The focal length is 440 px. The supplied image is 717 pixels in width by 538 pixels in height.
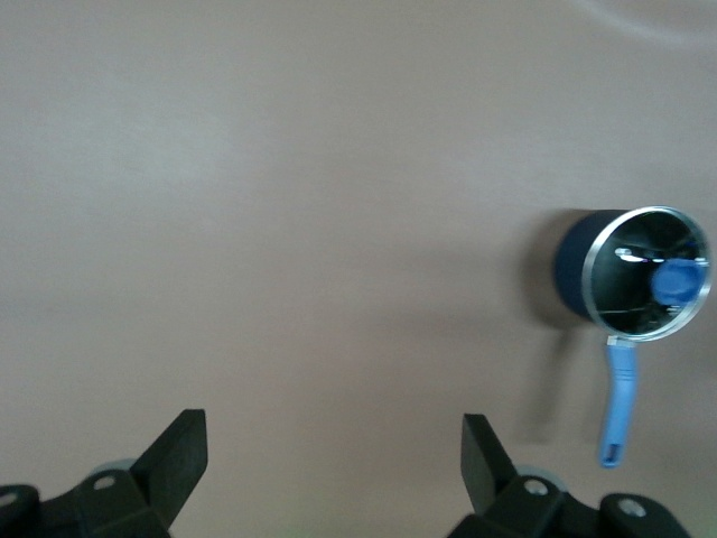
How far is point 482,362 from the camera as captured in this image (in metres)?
0.63

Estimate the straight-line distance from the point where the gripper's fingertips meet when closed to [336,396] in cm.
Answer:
46.2

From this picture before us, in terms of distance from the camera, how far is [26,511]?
97 millimetres

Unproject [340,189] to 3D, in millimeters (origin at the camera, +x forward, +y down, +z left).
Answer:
(562, -108, 28)

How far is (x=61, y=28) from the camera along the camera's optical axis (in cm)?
49.5

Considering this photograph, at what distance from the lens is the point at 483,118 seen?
566 millimetres

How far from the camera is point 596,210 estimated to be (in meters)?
0.60

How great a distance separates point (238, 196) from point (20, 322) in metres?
0.32

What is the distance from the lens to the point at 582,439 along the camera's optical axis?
0.67 meters

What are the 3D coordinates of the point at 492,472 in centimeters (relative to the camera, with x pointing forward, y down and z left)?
(11.6, 5.3, -3.5)

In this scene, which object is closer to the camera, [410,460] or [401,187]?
[401,187]

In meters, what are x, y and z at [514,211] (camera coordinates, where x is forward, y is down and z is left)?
(0.593, -0.086, -0.209)

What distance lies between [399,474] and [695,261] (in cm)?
48.4

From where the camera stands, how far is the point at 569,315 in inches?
24.82

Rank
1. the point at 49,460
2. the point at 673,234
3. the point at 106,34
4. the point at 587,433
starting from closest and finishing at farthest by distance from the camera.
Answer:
the point at 106,34
the point at 673,234
the point at 49,460
the point at 587,433

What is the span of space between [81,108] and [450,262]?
498 millimetres

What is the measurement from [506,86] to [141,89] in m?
0.46

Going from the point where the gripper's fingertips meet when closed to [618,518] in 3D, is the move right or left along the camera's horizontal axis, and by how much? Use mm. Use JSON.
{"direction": "right", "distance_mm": 67}

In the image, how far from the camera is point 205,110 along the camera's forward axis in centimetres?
52.7

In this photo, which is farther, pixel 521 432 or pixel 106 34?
pixel 521 432

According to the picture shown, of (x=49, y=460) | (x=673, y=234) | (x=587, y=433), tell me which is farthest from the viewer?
(x=587, y=433)

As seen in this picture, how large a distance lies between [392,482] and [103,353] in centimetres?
44.5

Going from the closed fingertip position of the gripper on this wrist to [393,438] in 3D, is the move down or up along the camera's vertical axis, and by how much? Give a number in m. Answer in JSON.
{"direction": "down", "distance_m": 0.179}

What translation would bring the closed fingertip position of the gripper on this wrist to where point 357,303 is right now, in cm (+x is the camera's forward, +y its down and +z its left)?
(42.8, -2.2, -0.5)

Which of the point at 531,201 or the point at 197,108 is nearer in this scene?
the point at 197,108

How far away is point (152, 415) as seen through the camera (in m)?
0.59

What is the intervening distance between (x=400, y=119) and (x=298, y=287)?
255 mm
